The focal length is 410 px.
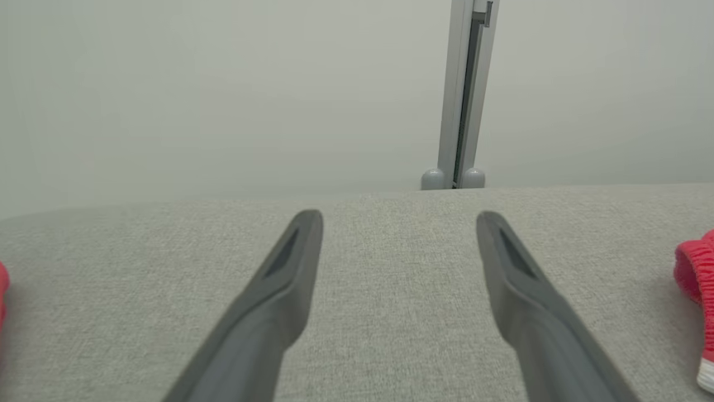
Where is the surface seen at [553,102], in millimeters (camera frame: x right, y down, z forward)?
(312, -159, 605)

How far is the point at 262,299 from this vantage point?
0.08 meters

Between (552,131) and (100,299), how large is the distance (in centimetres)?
62.9

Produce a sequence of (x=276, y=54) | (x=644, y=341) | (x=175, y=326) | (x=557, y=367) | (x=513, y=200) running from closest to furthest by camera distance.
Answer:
(x=557, y=367) < (x=644, y=341) < (x=175, y=326) < (x=513, y=200) < (x=276, y=54)

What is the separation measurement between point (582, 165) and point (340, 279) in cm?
58.2

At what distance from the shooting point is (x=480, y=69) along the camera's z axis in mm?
585

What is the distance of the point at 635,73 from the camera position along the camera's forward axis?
57.4cm

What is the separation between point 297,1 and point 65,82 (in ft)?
1.14

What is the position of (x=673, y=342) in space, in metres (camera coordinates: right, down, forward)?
(0.171, 0.077, 0.195)

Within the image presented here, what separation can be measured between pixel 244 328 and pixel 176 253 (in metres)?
0.26

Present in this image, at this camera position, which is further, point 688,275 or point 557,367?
point 688,275

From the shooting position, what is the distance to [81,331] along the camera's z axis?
9.41 inches

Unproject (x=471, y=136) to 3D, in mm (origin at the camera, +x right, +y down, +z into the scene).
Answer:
(188, -107, 642)

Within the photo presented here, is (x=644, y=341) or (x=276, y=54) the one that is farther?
(x=276, y=54)

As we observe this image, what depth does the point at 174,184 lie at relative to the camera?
26.99 inches

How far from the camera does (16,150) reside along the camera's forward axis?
65.6cm

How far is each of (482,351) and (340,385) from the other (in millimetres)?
74

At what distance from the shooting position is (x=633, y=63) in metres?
0.57

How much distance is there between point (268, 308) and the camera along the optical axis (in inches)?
2.95

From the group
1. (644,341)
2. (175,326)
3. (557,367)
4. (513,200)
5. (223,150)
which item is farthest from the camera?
(223,150)

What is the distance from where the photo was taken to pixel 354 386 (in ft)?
0.63

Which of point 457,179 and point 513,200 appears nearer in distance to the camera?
point 513,200

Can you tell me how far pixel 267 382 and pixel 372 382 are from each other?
0.14 metres
